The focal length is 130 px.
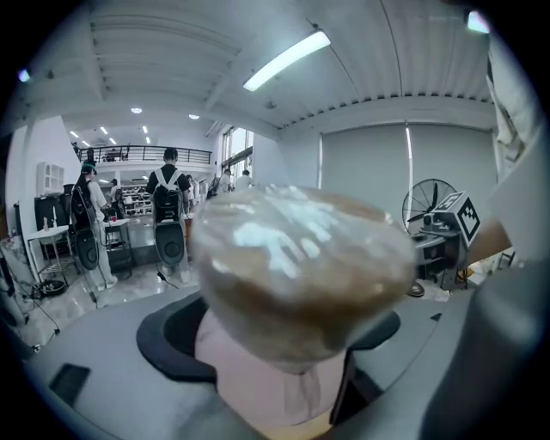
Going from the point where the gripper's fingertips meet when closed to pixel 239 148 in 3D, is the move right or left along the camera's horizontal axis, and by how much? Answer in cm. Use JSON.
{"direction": "left", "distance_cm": 175.8}

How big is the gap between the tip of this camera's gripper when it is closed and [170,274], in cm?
231.4

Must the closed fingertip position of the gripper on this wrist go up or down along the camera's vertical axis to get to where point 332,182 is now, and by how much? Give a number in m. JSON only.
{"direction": "up", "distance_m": 0.818}

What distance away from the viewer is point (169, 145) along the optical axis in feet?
16.359

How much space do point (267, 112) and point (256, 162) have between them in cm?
194.5

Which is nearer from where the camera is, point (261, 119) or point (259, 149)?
point (261, 119)

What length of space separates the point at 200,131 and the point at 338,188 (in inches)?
296.78

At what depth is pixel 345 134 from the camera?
2313 mm

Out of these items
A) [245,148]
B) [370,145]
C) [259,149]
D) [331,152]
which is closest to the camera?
[370,145]

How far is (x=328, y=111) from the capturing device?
2.200 meters

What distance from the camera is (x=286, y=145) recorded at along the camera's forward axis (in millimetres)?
3253

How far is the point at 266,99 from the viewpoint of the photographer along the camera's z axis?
6.464 ft

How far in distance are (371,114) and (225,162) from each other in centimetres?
655.5

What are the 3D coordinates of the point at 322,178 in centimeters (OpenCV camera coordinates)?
(108.1, -90.2, 285.9)

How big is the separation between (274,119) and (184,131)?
580.0cm

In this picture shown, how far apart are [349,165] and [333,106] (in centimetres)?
127.7

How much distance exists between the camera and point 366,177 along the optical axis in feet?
7.145

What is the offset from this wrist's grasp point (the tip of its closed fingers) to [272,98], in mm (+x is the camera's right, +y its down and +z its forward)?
(-79, -2312, 1831)

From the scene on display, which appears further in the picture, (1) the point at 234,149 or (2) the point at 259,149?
(1) the point at 234,149

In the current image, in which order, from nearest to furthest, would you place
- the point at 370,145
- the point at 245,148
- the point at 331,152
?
the point at 370,145 < the point at 331,152 < the point at 245,148

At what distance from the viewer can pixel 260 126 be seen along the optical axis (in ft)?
9.364

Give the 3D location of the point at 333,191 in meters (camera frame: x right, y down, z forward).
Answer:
(1.277, -0.570, 2.707)

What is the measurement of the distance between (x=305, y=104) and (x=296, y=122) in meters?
0.760

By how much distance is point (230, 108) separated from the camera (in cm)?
218.9

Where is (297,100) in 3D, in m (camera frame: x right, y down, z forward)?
(0.412, -2.255, 1.987)

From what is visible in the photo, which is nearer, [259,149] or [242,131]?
[259,149]

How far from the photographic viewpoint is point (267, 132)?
120.29 inches
